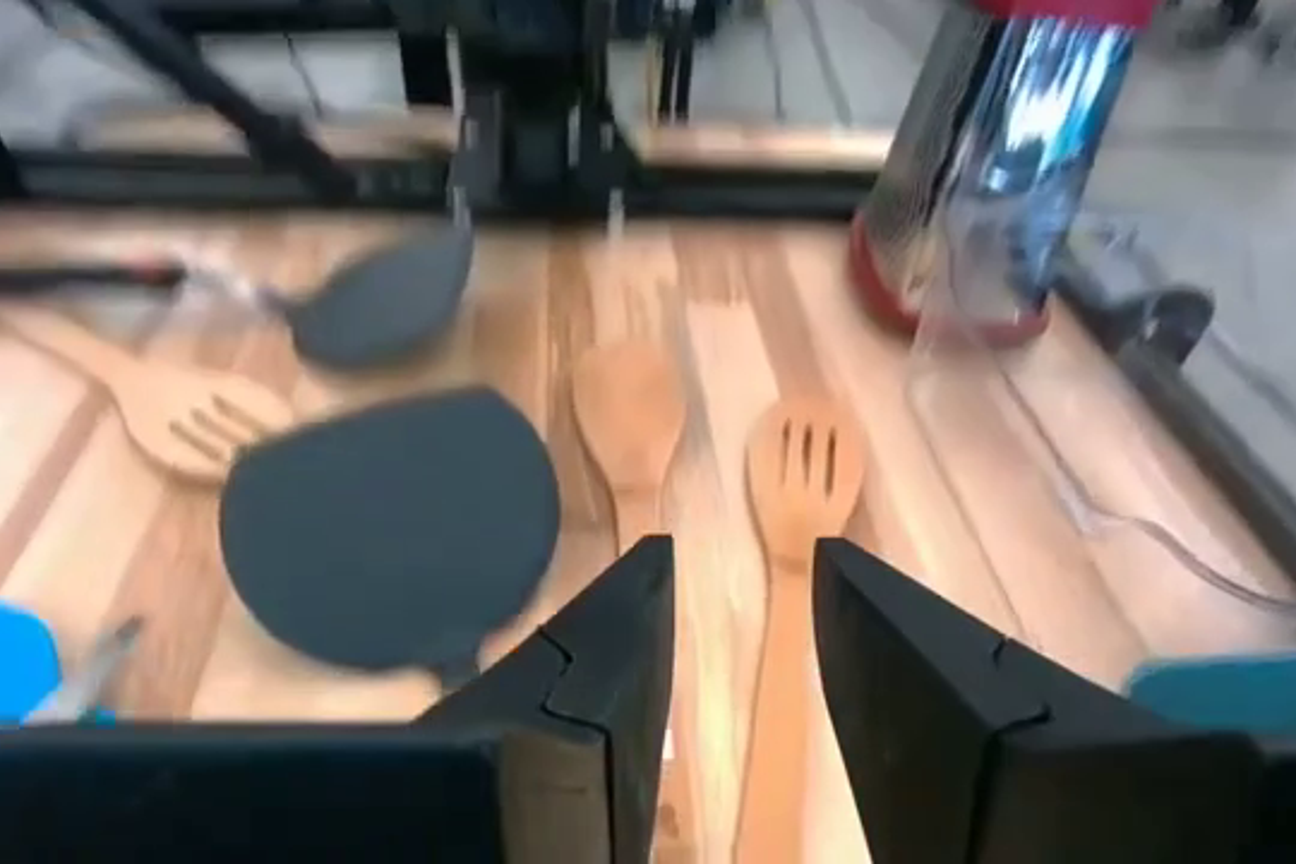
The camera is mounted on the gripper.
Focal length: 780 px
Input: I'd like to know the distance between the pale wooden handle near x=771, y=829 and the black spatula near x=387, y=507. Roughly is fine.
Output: 19 cm
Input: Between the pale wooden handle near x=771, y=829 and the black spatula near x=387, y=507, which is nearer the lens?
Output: the pale wooden handle
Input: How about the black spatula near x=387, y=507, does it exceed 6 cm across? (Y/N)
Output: Y
